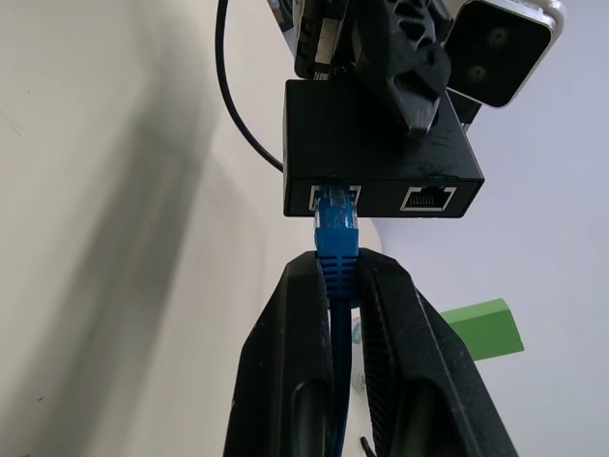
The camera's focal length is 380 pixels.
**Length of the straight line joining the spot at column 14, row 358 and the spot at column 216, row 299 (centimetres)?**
11.7

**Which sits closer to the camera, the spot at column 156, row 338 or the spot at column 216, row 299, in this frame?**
spot at column 156, row 338

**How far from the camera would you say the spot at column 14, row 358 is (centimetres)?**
12.0

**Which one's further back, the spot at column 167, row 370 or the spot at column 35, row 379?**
spot at column 167, row 370

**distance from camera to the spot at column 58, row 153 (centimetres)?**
15.8

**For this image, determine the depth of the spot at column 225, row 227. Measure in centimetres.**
26.5

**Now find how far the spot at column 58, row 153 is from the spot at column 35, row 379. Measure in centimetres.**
9.0

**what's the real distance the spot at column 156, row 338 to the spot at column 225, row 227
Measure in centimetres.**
10.4

